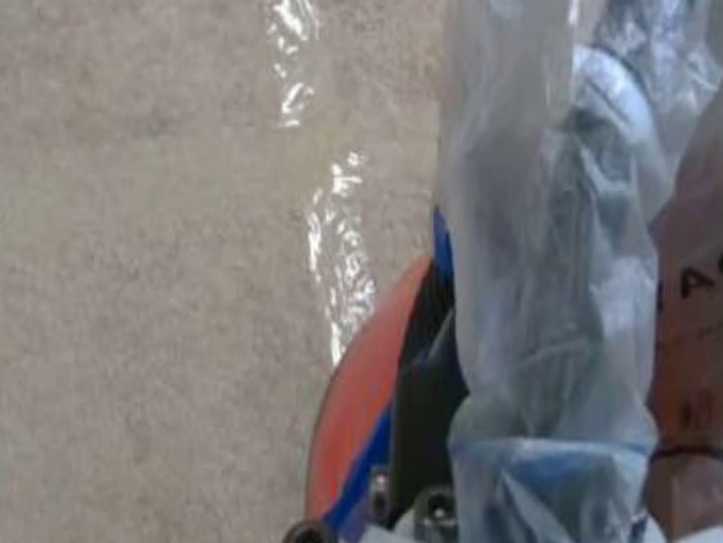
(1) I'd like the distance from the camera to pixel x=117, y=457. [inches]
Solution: 16 inches
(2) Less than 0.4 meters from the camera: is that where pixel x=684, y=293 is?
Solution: yes
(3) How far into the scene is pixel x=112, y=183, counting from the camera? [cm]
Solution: 44 centimeters
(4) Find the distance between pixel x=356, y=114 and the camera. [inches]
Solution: 19 inches
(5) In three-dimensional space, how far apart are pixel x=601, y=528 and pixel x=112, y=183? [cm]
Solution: 40 centimeters
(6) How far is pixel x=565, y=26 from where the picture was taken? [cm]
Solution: 9 centimeters
